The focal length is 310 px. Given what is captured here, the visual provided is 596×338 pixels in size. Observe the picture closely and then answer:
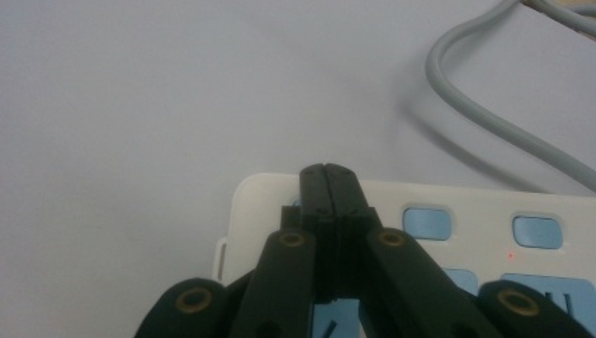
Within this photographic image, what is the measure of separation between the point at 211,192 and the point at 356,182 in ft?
0.261

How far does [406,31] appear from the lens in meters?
0.176

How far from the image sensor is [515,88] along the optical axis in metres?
0.167

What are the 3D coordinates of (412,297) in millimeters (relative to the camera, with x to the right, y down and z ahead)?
(21, 23, 54)

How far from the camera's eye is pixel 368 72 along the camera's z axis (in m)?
0.167

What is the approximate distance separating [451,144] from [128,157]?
163mm

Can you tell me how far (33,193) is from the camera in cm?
14.4

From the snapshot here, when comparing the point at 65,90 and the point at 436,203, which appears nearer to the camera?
the point at 436,203

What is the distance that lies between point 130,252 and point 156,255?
0.012m

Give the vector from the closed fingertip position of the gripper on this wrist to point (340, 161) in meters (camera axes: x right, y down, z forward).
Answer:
(0.013, -0.013, 0.040)

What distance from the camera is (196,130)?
0.156m

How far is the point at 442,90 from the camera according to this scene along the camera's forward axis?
0.164m

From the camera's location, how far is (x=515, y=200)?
4.64 inches

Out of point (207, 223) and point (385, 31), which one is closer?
point (207, 223)

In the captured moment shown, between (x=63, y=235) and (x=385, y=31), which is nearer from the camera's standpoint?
(x=63, y=235)

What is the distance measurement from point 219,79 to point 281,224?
0.101m

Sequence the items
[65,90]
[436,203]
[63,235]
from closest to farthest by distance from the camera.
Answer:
1. [436,203]
2. [63,235]
3. [65,90]

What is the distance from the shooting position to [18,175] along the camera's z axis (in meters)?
0.146

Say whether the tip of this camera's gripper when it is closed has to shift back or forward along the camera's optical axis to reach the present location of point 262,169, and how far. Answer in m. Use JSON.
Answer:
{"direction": "forward", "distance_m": 0.038}

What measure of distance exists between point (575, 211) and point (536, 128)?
0.199ft

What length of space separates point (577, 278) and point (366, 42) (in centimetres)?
14.2

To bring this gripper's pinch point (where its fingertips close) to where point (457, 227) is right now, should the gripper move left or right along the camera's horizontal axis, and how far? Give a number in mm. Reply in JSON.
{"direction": "right", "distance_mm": 52}

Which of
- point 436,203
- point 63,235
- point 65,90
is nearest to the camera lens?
point 436,203

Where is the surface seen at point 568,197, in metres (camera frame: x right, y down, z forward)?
(0.107, 0.011, 0.119)

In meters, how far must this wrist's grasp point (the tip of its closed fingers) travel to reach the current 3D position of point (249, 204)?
0.028

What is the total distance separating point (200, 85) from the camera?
0.163m

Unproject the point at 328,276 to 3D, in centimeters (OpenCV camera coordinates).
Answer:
(0.8, 2.8, 8.1)
